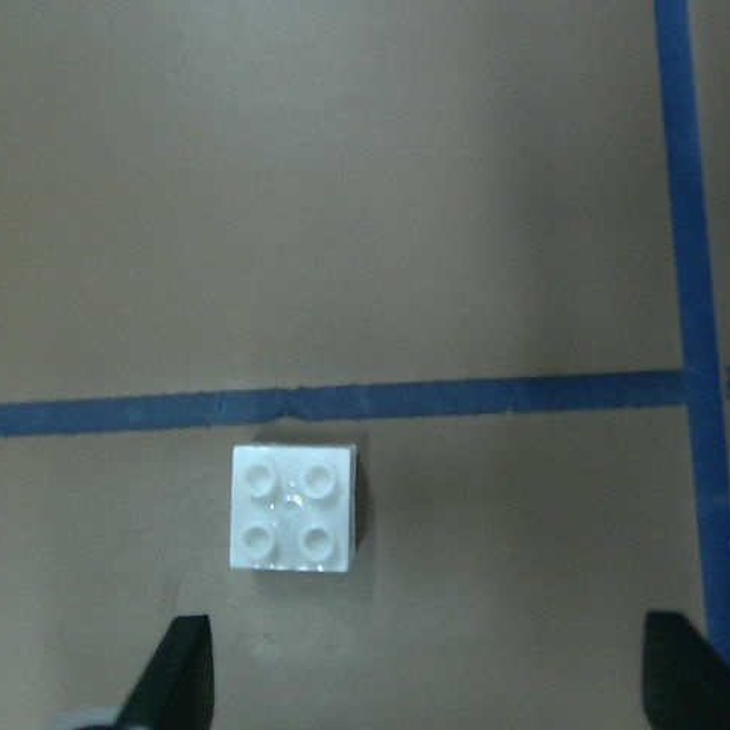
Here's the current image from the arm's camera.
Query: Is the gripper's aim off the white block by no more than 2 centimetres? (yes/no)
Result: No.
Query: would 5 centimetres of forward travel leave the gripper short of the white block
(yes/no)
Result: No.
